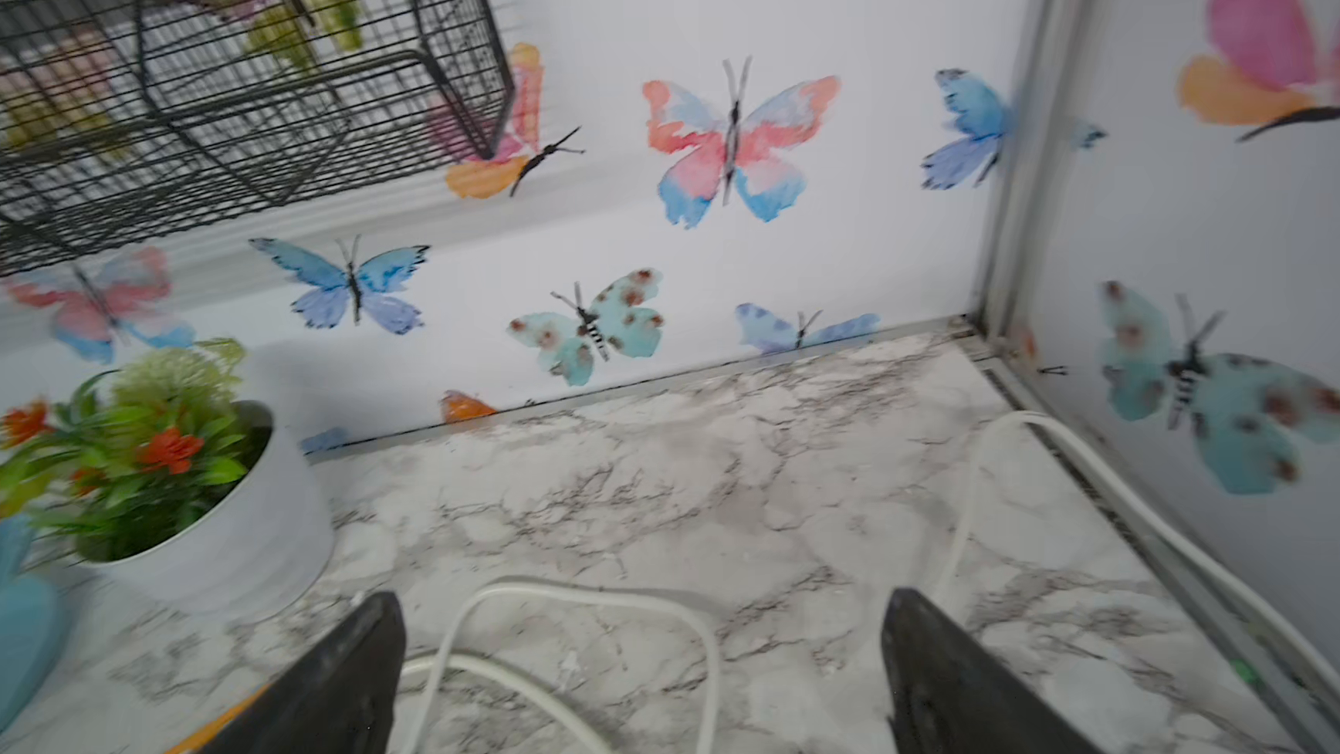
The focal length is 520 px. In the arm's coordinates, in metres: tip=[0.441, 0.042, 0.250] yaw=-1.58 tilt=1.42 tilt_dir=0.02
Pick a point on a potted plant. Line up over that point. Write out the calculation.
Potted plant: pixel (147, 461)
Spot straight below the gripper: below the picture
Gap right in the picture ≈ -0.311 m
Gap up in the picture ≈ 0.158 m
Picture right, in the arm's axes = (cos(yaw), sin(yaw)) = (cos(-1.58), sin(-1.58)) = (-0.009, -1.000)
Picture up, in the arm's axes = (-sin(yaw), cos(yaw)) = (1.000, -0.009)
Move = gap right × picture right + gap up × picture up = -0.311 × (-0.009, -1.000) + 0.158 × (1.000, -0.009) = (0.161, 0.310) m
New position = tip + move = (0.441, 0.042) + (0.161, 0.310) = (0.602, 0.352) m
Distance to move = √(0.161² + 0.310²) = 0.349 m
Lined up before the move (within 0.02 m)? 0.349 ≥ 0.02, so no
